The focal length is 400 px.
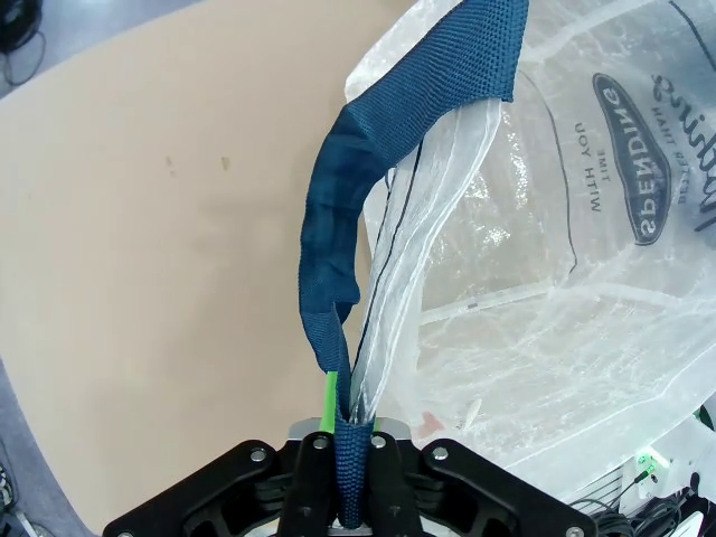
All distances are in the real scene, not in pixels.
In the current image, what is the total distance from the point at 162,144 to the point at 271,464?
37.7cm

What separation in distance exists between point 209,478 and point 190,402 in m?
0.357

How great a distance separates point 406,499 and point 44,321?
47.7 centimetres

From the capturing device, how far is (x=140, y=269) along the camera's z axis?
0.377 metres

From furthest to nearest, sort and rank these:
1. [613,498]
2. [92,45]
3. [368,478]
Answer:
[613,498] > [92,45] > [368,478]

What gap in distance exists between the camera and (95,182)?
356 mm

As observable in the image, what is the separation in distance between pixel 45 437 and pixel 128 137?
388 millimetres

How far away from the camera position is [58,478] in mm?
386

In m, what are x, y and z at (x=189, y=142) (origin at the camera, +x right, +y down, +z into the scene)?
(-0.179, -0.150, 0.365)

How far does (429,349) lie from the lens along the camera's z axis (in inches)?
16.62

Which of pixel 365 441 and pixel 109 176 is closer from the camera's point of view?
pixel 365 441

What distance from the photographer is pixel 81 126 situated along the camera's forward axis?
1.127 feet

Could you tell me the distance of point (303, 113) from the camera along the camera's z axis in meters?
0.375

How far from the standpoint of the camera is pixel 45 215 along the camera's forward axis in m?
0.351

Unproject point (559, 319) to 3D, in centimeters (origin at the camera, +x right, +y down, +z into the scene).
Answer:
(22.2, 3.3, 42.5)

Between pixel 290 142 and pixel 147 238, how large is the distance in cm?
17.8

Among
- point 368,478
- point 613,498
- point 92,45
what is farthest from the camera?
point 613,498

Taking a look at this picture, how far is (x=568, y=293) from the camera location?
16.97 inches

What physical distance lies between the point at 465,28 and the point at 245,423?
418mm

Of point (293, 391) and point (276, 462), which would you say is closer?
point (276, 462)

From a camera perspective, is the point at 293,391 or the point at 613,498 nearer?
the point at 293,391

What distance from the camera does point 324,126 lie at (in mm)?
380

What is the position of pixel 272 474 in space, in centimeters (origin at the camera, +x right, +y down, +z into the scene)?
(-2.5, 4.8, 9.7)
